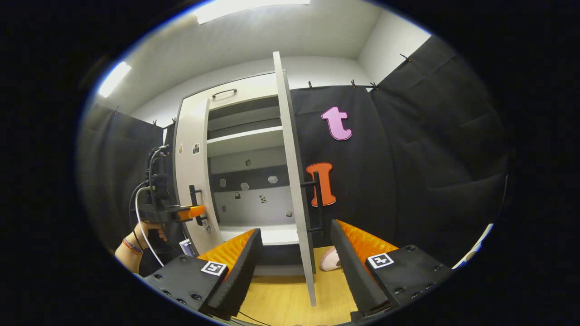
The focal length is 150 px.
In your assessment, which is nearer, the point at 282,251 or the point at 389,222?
the point at 282,251

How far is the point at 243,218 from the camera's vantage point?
35.3 cm

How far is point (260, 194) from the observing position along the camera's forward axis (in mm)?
366

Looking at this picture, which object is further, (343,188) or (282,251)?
(343,188)

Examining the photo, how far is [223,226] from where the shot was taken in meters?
0.323

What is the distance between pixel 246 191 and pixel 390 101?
0.632m

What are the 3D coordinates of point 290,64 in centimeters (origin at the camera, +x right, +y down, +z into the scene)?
(-0.2, -102.6, 97.6)

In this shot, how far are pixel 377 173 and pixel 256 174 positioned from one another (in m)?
0.397

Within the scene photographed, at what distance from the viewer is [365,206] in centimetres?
42.4

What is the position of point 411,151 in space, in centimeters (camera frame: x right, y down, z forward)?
(40.9, -6.0, 36.5)

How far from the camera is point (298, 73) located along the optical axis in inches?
37.37

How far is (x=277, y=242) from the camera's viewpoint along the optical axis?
229mm

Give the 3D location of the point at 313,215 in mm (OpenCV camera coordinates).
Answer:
(74, 181, 440)

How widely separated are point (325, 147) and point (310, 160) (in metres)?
0.071

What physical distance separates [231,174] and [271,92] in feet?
0.840

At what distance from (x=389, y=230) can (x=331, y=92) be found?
65.8 cm

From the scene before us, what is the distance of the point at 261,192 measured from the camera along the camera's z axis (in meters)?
0.367

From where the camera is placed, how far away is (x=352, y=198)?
17.09 inches

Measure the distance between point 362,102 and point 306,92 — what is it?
0.782 ft

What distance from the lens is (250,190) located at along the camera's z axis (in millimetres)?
367
